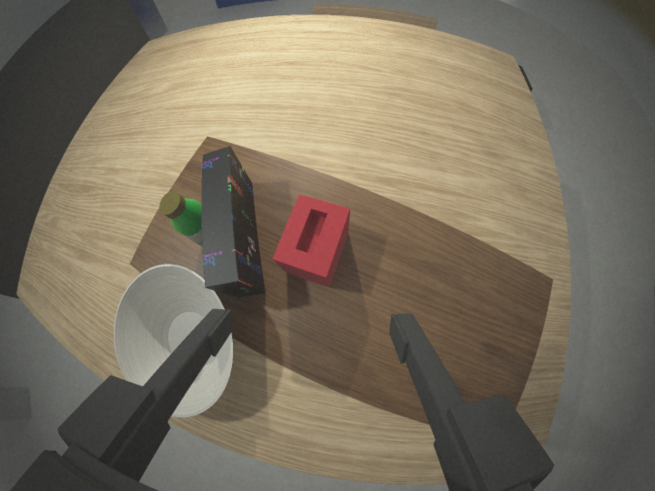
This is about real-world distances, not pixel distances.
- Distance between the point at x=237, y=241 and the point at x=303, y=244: 7.5 cm
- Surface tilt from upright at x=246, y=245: 0 degrees
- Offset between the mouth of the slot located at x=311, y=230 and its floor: 1.5 cm
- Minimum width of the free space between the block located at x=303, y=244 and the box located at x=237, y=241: 3.4 cm
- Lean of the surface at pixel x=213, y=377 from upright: 39 degrees
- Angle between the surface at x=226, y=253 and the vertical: 90 degrees
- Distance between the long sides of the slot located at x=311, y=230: 2.0 cm
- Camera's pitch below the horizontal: 73 degrees
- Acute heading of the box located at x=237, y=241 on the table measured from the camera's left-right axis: 78 degrees
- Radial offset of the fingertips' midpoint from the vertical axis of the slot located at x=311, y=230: 10.1 cm
